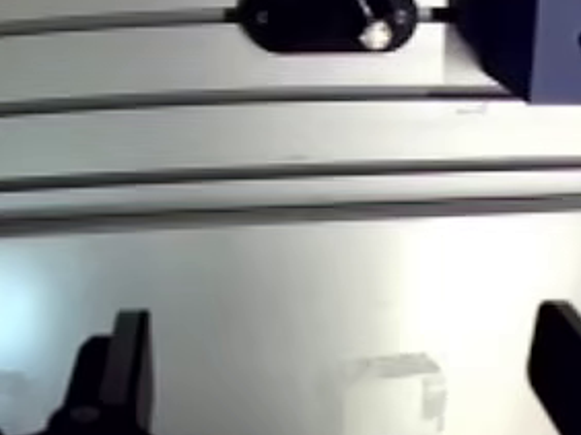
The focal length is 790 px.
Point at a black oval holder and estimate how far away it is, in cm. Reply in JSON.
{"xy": [328, 17], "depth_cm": 44.0}
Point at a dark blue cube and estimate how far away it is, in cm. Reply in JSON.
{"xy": [561, 29], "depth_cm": 39.3}
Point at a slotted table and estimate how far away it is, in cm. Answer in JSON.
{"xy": [163, 149], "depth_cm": 48.8}
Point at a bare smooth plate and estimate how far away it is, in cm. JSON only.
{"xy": [225, 312], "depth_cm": 52.7}
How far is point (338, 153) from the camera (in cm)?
49.4
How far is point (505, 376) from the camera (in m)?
0.569
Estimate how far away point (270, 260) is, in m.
0.512
